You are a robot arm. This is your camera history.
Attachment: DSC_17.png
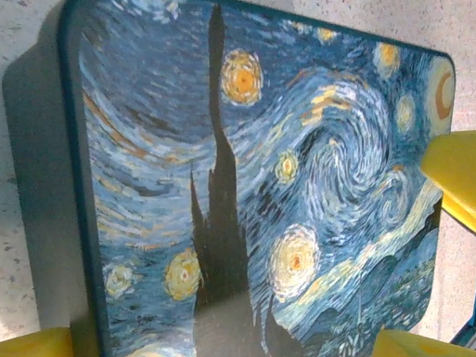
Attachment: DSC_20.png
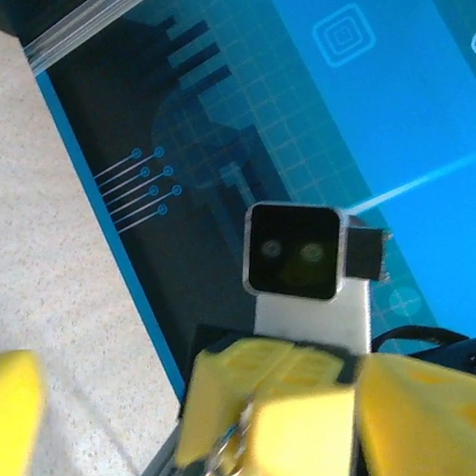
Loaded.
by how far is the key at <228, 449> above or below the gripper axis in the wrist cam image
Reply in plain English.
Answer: From the hand camera's perspective, the key at <228, 449> is offset from the gripper centerline by 2.9 centimetres down.
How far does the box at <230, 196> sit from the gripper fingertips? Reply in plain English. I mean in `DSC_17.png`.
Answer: Distance from the claw tips to the box at <230, 196> is estimated at 3.9 centimetres.
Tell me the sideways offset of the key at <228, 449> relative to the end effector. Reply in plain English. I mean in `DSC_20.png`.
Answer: The left/right displacement of the key at <228, 449> relative to the tool tip is 0.7 centimetres to the right.
